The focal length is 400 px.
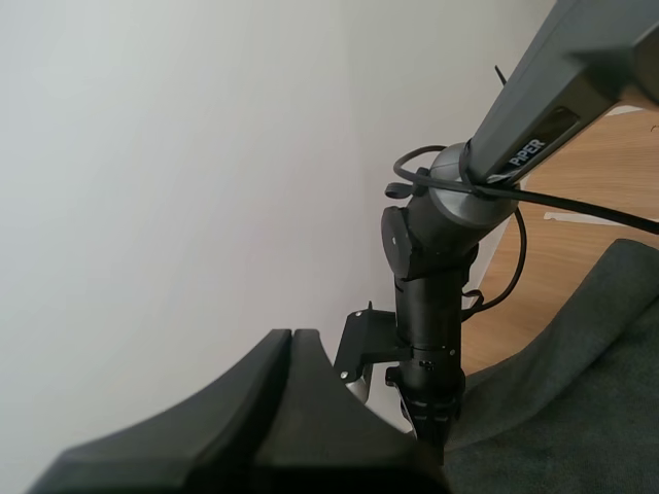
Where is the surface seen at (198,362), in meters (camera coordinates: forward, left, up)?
(0.439, 0.153, -0.130)

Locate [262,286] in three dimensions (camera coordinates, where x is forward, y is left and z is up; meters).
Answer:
(0.459, 0.086, -0.048)

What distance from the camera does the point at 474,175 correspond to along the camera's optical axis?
0.875 feet

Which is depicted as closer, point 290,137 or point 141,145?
point 141,145

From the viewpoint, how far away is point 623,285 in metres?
0.437

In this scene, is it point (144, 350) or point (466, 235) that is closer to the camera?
point (466, 235)

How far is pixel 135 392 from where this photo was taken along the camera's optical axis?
0.414 meters

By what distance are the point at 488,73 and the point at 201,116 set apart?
0.402m

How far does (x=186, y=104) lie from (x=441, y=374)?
35.0 cm

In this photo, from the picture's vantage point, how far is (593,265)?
478 mm

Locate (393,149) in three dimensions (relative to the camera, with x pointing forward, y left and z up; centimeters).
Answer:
(51.1, -7.3, 12.2)

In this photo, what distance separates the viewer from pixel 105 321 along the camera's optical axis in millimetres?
390

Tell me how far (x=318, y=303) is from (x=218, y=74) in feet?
0.917

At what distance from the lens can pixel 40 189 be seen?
1.147 feet

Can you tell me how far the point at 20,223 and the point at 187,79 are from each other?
200 mm

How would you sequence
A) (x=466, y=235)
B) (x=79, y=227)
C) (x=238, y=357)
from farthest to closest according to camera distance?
(x=238, y=357) > (x=79, y=227) > (x=466, y=235)

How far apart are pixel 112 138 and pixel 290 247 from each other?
8.28 inches

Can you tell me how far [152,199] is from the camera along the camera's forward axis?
0.393 m

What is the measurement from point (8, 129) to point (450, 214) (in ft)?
1.203

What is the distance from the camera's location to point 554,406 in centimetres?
43.9

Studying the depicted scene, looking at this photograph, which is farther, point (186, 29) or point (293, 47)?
point (293, 47)

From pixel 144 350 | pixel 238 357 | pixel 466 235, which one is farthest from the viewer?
pixel 238 357

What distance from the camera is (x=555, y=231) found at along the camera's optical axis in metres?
0.541
